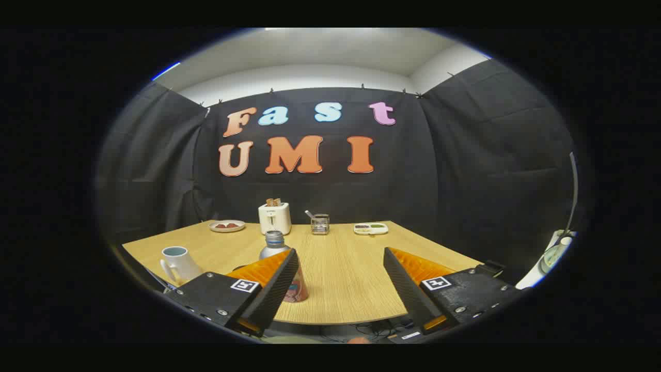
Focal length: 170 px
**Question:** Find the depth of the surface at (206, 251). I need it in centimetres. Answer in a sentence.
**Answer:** Measured from the camera, the surface at (206, 251) is 43.4 cm away.

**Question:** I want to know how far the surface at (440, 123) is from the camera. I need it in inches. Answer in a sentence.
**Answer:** The range from the camera to the surface at (440, 123) is 34.3 in.

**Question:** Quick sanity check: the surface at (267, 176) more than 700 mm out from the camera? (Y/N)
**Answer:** Y

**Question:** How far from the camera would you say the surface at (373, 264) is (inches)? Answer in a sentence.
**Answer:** The surface at (373, 264) lies at roughly 17.2 in from the camera.

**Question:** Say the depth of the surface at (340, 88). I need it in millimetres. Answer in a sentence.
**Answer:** The depth of the surface at (340, 88) is 977 mm.

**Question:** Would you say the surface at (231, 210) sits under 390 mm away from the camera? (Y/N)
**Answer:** N

